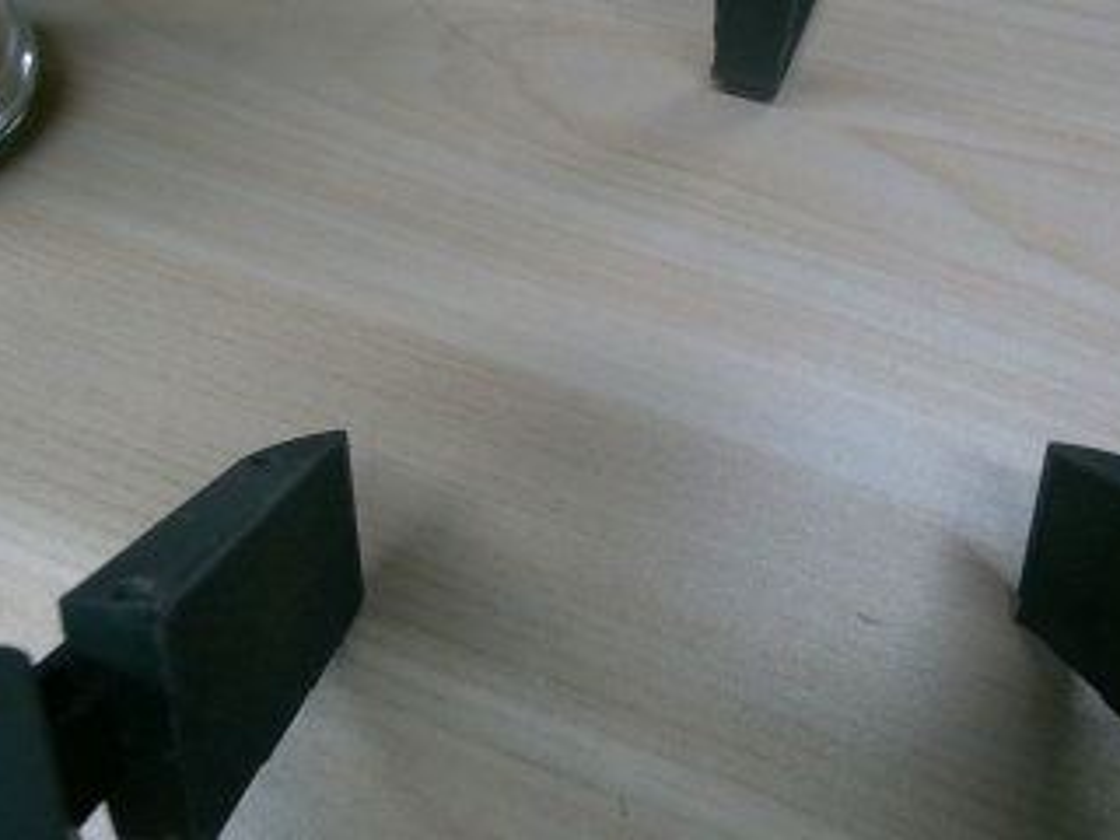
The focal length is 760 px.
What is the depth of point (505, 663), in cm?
12.4
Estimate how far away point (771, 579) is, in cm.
13.0
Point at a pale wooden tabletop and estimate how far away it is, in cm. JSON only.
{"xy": [631, 313], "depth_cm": 15.4}
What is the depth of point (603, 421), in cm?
14.4
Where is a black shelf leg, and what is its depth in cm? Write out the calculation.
Pixel: (761, 43)
Opposite edges: (715, 50), (796, 50)
Size in pixels = 796 - 715 = 81 px
Actual size ≈ 1.9 cm
Distance = focal length · actual size / size in pixels = 760 · 1.9 / 81 = 17.8 cm
